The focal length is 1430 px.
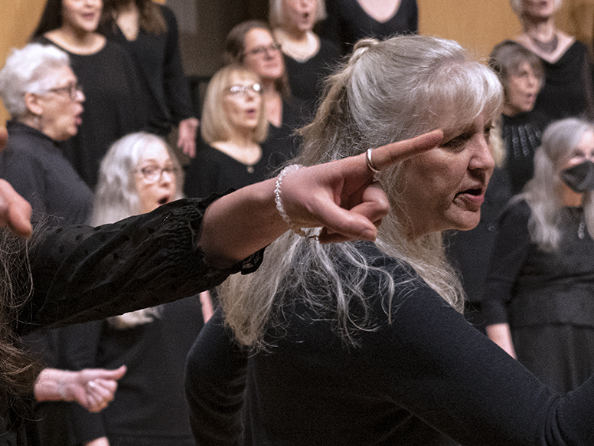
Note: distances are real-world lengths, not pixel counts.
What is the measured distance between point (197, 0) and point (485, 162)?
7.75 m

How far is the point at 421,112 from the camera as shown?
1823 mm

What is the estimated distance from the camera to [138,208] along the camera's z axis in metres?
3.84

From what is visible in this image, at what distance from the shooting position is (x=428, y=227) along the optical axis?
187cm

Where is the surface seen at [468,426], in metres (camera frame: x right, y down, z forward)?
(0.18, 0.22, 1.60)

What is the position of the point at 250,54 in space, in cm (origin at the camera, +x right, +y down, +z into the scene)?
(-17, -61, 523)

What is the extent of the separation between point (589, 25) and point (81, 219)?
4.23 m

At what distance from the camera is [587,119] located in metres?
5.66

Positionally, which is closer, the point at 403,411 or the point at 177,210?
the point at 177,210

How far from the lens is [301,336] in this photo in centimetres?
176

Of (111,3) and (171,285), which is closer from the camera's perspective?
(171,285)

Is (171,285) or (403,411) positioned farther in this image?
(403,411)

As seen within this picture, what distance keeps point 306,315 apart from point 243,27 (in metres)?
3.61

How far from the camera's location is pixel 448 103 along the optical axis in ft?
5.95

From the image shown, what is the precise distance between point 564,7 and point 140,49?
274 centimetres

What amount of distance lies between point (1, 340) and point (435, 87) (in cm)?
68

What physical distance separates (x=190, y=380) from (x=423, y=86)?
597 mm

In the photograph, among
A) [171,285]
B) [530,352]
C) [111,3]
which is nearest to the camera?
[171,285]

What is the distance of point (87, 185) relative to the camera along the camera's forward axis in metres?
4.44

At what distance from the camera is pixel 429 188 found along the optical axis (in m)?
1.84

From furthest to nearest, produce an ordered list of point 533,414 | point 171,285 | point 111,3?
1. point 111,3
2. point 533,414
3. point 171,285

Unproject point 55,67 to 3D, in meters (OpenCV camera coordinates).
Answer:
(-0.70, -0.46, 4.13)

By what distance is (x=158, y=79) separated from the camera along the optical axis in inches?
215
